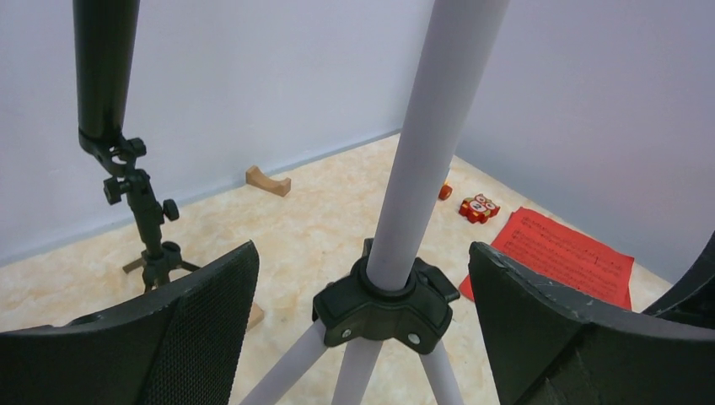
Which of the leg at x=301, y=356 and the stand at x=383, y=304 has the smaller distance to the fingertips? Return JSON. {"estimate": "stand"}
